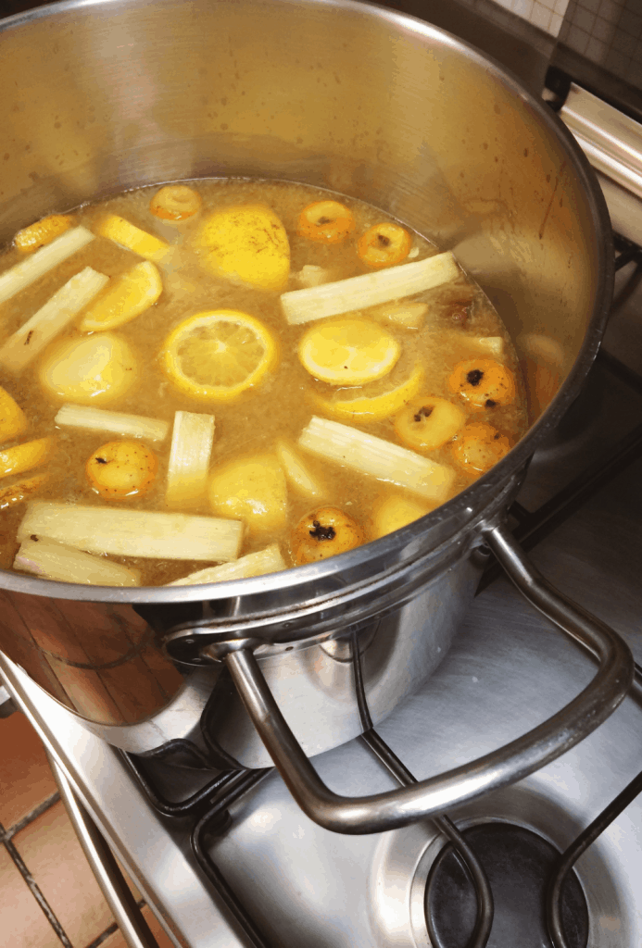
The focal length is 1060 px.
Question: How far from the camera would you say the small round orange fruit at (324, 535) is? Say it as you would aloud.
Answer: Twenty-two inches.

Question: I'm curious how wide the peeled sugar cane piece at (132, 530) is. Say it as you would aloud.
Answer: One inch.

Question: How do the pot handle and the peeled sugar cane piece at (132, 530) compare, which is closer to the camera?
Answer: The pot handle.

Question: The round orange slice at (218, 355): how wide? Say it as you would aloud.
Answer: Three inches.

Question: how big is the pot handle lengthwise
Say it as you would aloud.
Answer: Six inches.

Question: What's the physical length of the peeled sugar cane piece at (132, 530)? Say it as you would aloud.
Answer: Five inches.

